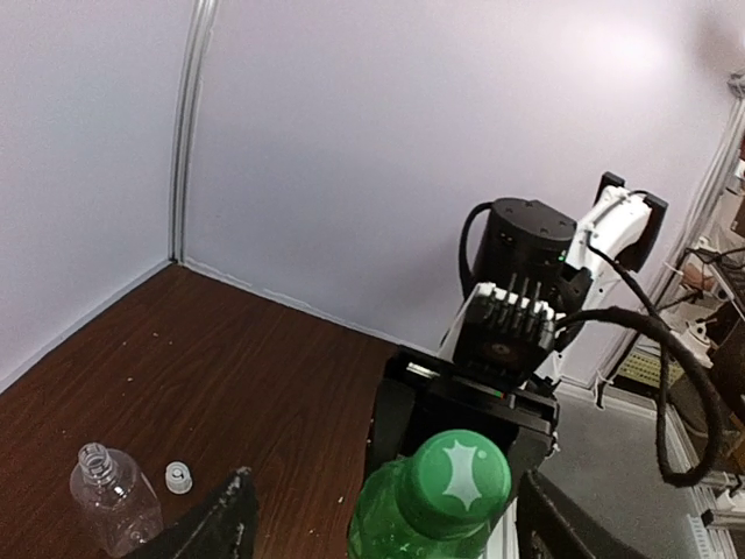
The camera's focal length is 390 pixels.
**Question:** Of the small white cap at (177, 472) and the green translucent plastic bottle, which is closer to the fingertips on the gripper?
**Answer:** the green translucent plastic bottle

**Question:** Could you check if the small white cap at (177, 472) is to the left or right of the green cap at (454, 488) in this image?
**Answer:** left

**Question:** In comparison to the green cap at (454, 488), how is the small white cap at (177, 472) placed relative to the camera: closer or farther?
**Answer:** farther

